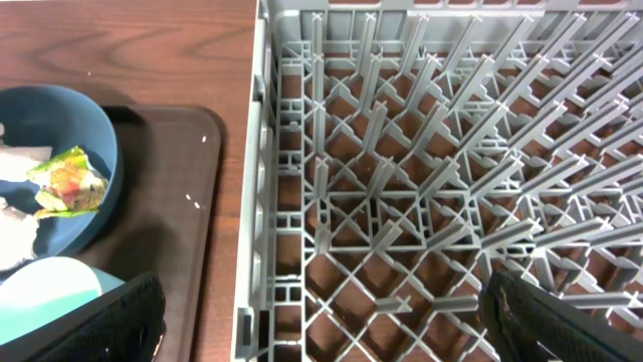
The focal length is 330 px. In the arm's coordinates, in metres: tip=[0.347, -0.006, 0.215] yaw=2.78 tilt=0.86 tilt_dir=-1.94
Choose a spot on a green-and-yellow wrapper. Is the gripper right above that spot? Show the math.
Green-and-yellow wrapper: at (72, 184)
Going straight down, the gripper lands at: (317, 320)
Error right in the picture ≈ -0.241 m
Error up in the picture ≈ 0.120 m
Picture right, in the arm's axes = (cos(yaw), sin(yaw)) = (cos(2.78), sin(2.78)) = (-0.935, 0.354)
Picture up, in the arm's axes = (-sin(yaw), cos(yaw)) = (-0.354, -0.935)
Move = error right × picture right + error up × picture up = -0.241 × (-0.935, 0.354) + 0.120 × (-0.354, -0.935) = (0.183, -0.198) m
New position = tip + move = (0.347, -0.006) + (0.183, -0.198) = (0.530, -0.204) m
Length of the move = √(0.183² + (-0.198)²) = 0.270 m
Lined up (within 0.02 m)? 0.270 ≥ 0.02, so no
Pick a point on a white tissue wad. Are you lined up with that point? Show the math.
White tissue wad: at (21, 159)
Going straight down, the gripper lands at: (317, 320)
Error right in the picture ≈ -0.294 m
Error up in the picture ≈ 0.143 m
Picture right, in the arm's axes = (cos(yaw), sin(yaw)) = (cos(2.78), sin(2.78)) = (-0.935, 0.354)
Picture up, in the arm's axes = (-sin(yaw), cos(yaw)) = (-0.354, -0.935)
Move = error right × picture right + error up × picture up = -0.294 × (-0.935, 0.354) + 0.143 × (-0.354, -0.935) = (0.224, -0.238) m
New position = tip + move = (0.347, -0.006) + (0.224, -0.238) = (0.571, -0.244) m
Length of the move = √(0.224² + (-0.238)²) = 0.327 m
Lined up (within 0.02 m)? 0.327 ≥ 0.02, so no
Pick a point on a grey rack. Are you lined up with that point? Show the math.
Grey rack: at (443, 170)
Going straight down, the gripper lands at: (317, 320)
Error right in the picture ≈ 0.104 m
Error up in the picture ≈ 0.113 m
Picture right, in the arm's axes = (cos(yaw), sin(yaw)) = (cos(2.78), sin(2.78)) = (-0.935, 0.354)
Picture up, in the arm's axes = (-sin(yaw), cos(yaw)) = (-0.354, -0.935)
Move = error right × picture right + error up × picture up = 0.104 × (-0.935, 0.354) + 0.113 × (-0.354, -0.935) = (-0.137, -0.069) m
New position = tip + move = (0.347, -0.006) + (-0.137, -0.069) = (0.210, -0.075) m
Length of the move = √((-0.137)² + (-0.069)²) = 0.153 m
Lined up (within 0.02 m)? 0.153 ≥ 0.02, so no
